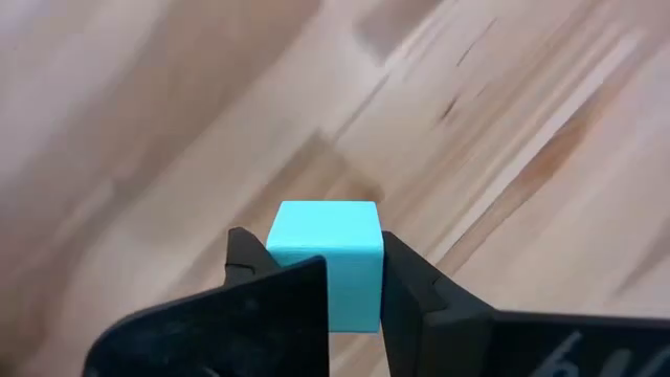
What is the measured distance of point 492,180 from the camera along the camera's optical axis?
0.556 ft

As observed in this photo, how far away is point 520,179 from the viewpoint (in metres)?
0.173

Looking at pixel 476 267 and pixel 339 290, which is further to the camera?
pixel 476 267

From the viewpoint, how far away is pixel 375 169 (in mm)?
155

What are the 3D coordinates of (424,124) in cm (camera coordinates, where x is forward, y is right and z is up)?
(15.6, 4.0, 3.1)

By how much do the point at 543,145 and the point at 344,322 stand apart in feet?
0.469

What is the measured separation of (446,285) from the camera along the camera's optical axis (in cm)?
7.2

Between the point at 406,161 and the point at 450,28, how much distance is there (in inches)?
2.47

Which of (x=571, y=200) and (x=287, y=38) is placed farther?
(x=571, y=200)

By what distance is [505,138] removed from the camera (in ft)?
0.548

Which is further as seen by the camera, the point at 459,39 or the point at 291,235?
the point at 459,39

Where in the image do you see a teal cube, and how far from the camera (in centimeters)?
(322, 236), 9.1 centimeters

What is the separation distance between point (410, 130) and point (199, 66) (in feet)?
0.305

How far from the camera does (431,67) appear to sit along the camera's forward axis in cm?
15.3

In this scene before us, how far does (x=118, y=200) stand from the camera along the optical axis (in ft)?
0.437

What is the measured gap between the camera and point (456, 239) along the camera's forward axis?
0.559ft

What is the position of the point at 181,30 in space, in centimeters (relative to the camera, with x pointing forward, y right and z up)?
(12.9, -5.9, 6.1)

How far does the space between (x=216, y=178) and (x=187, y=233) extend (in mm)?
26
